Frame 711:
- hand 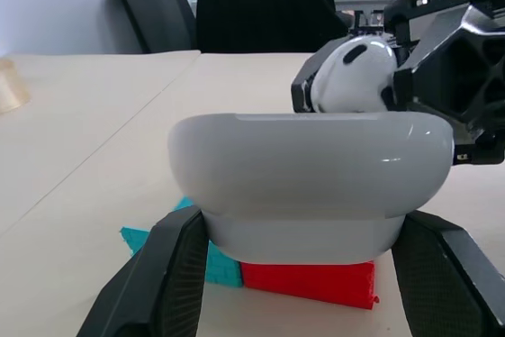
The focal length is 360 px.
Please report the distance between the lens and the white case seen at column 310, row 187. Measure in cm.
7.1 cm
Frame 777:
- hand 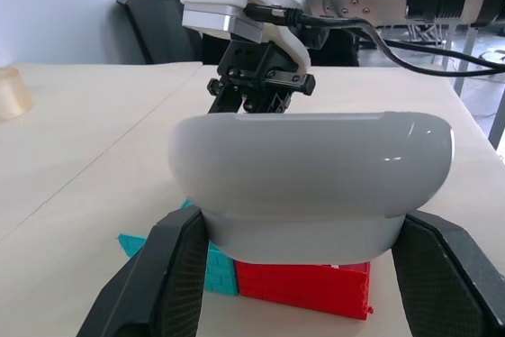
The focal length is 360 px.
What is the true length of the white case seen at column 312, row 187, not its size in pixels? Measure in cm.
5.6 cm
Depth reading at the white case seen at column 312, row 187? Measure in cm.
7.3 cm
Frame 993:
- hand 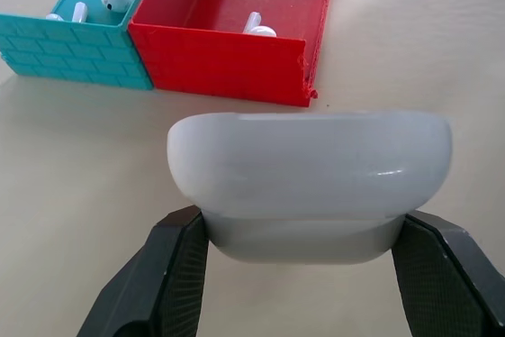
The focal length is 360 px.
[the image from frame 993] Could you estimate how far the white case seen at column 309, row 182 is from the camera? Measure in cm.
7.1 cm
